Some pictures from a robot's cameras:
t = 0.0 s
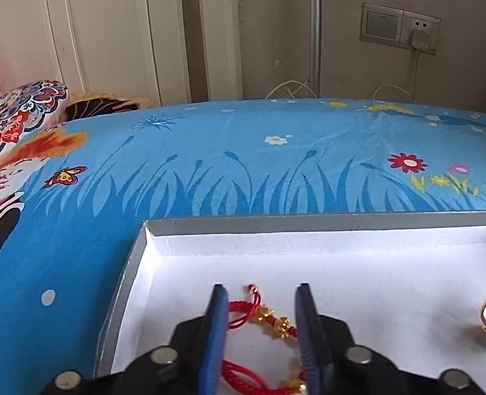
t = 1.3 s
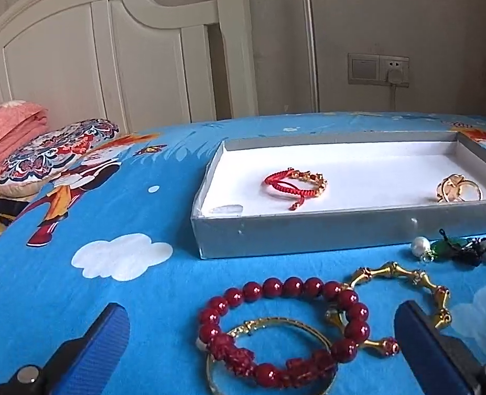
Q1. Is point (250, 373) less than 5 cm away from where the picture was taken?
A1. no

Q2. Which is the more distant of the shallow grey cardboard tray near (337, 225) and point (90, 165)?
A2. point (90, 165)

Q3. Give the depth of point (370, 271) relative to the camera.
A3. 17.8 cm

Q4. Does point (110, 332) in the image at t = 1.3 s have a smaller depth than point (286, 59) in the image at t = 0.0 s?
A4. yes

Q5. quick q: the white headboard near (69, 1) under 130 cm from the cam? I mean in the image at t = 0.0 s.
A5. yes

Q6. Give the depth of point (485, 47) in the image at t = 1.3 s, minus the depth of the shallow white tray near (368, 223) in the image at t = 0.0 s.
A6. 47.4 cm

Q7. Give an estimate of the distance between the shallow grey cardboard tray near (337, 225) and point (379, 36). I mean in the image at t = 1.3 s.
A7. 78.1 cm

